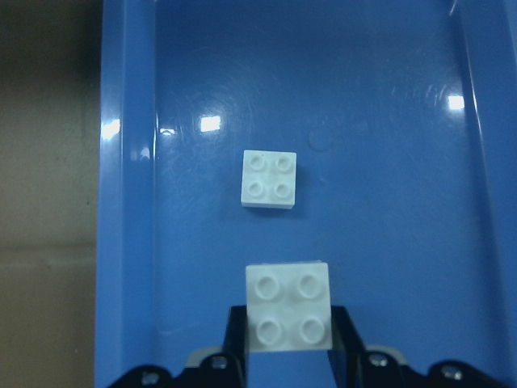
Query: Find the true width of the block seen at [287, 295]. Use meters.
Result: About 0.031 metres across.
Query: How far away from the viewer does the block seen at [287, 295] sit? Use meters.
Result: Around 0.142 metres.
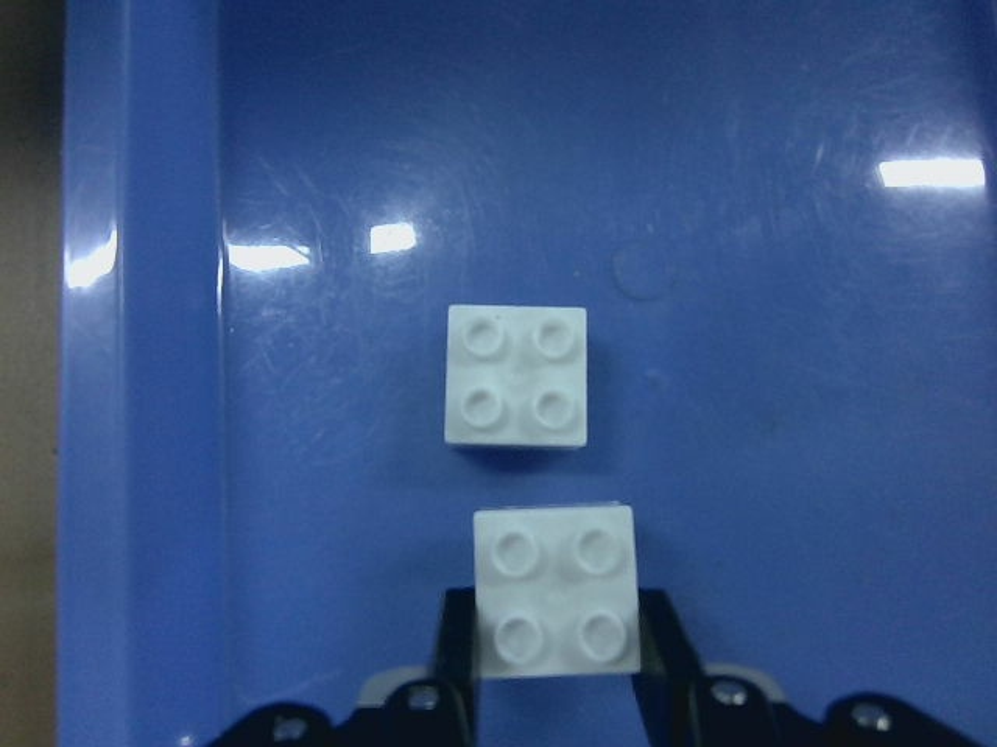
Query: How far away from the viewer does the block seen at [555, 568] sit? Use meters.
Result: Around 0.143 metres.
